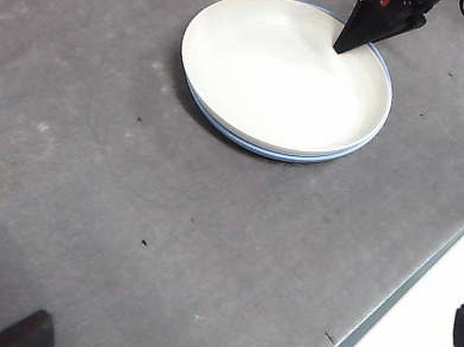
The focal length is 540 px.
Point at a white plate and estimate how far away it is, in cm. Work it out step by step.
Position in the image: (276, 72)
Edges: (180, 53), (390, 106)
Size in the image = sqrt((390 - 180)^2 + (106 - 53)^2) = 217 px
Actual size: about 20.2 cm
Distance from the camera = focal length * actual size / size in the image = 540 * 20.2 / 217 = 50.3 cm
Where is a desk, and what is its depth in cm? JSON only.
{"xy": [45, 146], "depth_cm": 44.7}
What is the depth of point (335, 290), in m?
0.432
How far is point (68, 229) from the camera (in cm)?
41.2
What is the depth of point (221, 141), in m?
0.487
